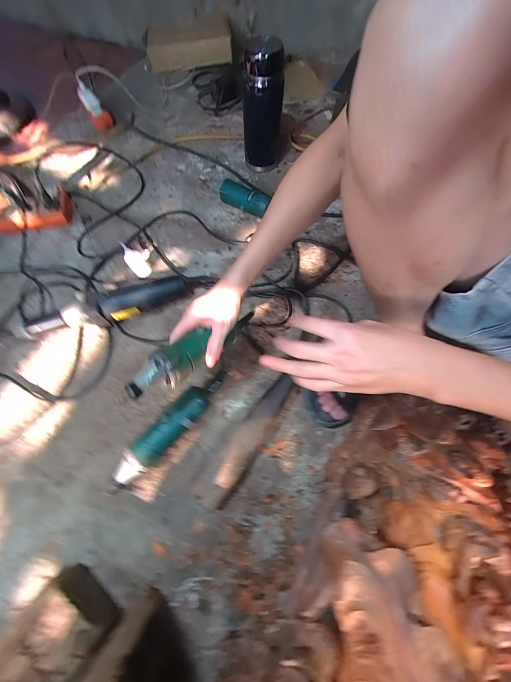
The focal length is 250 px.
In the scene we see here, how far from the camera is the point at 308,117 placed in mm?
876

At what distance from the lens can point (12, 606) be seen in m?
0.36

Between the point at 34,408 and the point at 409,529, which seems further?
the point at 34,408

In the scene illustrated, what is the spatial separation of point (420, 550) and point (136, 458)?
37.4 cm

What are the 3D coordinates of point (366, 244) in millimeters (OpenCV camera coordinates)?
(104, -91, 237)

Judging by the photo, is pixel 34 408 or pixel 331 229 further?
pixel 331 229

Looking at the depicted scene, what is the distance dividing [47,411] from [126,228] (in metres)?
0.46

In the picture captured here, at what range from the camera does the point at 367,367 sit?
0.792ft

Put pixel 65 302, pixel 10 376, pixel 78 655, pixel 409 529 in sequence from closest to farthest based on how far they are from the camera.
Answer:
1. pixel 409 529
2. pixel 78 655
3. pixel 10 376
4. pixel 65 302

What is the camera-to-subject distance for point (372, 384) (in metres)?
0.25

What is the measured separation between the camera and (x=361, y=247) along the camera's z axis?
250 millimetres

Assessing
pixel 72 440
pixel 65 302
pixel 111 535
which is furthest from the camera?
pixel 65 302

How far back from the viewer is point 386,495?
270mm

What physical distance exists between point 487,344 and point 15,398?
2.644 feet

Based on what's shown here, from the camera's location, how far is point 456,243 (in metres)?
0.20

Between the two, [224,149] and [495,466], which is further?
[224,149]

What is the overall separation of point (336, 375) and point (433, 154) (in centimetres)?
18.1

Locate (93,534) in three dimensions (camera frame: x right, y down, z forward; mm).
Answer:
(-257, 306, 397)

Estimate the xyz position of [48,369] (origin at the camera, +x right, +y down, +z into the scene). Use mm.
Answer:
(-416, 57, 505)

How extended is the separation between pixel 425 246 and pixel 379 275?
2.61 inches

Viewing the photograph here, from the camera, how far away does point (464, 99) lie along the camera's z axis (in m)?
0.13

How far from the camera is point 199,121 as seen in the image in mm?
826

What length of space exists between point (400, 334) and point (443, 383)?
5.5 centimetres
